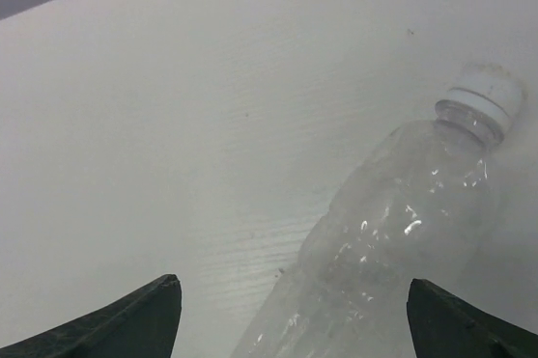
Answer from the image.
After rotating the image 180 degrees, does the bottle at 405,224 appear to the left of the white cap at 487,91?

no

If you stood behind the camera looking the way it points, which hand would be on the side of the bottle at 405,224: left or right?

right

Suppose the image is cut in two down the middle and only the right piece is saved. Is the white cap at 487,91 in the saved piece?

yes

